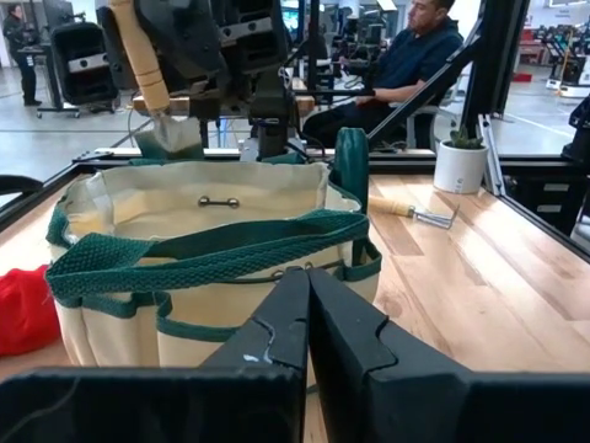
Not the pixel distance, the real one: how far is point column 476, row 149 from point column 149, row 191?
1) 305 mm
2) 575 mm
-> 2)
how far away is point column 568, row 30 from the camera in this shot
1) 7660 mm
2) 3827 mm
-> 2)
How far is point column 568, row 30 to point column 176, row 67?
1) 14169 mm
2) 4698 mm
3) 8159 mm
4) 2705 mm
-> 2)
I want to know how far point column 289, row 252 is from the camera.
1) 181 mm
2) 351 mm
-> 1)
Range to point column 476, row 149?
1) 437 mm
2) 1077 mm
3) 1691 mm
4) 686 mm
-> 4)
